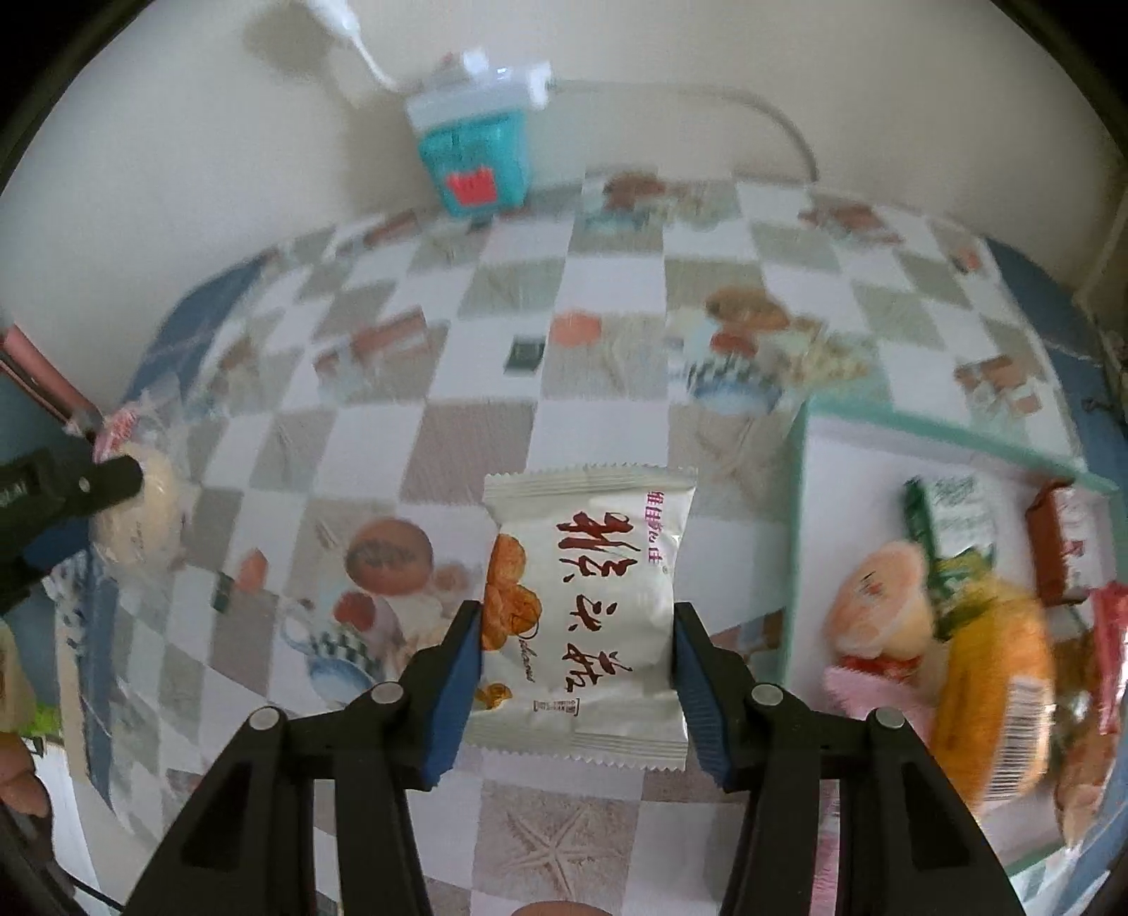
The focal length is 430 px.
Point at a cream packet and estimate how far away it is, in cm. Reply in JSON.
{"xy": [577, 609], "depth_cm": 10.8}
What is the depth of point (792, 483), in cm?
18.3
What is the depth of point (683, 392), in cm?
20.9
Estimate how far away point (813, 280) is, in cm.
23.1
